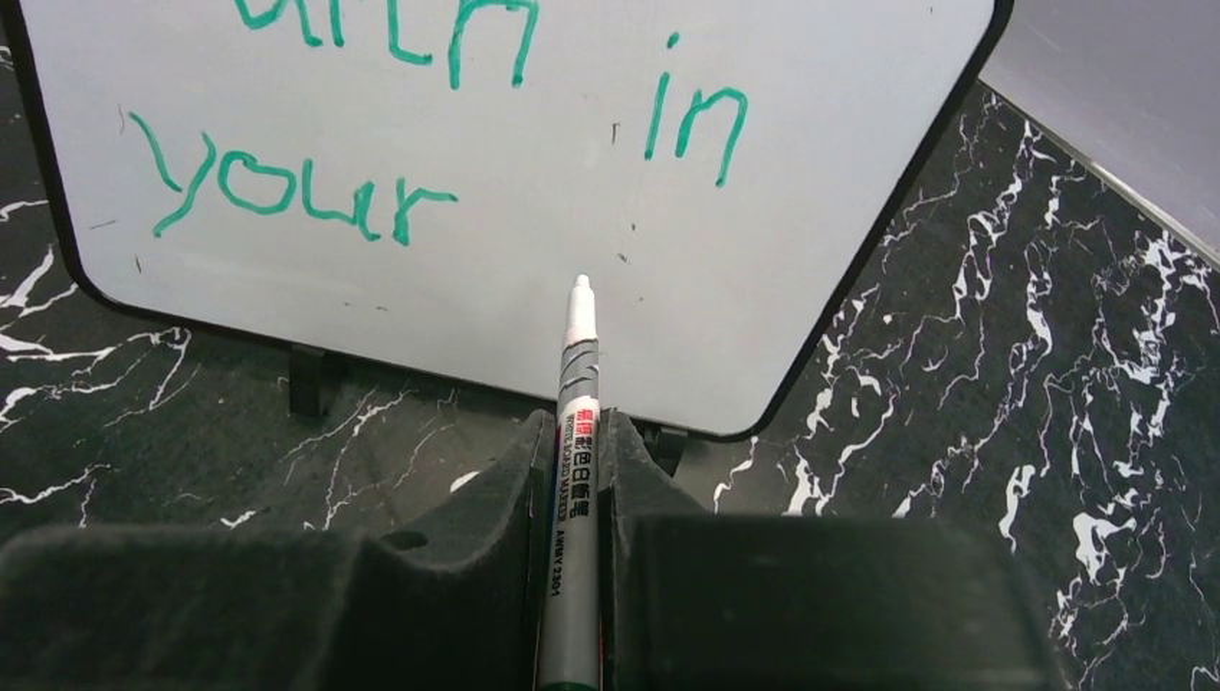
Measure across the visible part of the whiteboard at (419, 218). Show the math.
Actual size ≈ 30.4 cm
Opposite edges: (62, 218), (878, 218)
Size in pixels = 878 - 62 = 816 px
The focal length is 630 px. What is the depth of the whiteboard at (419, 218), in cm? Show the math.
Depth = focal length × actual size / size in pixels = 630 × 30.4 / 816 = 23.5 cm
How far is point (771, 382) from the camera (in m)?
0.275
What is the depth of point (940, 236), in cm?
42.1
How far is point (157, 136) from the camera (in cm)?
21.3
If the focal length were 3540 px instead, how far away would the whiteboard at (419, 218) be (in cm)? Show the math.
Depth = focal length × actual size / size in pixels = 3540 × 30.4 / 816 = 131.9 cm
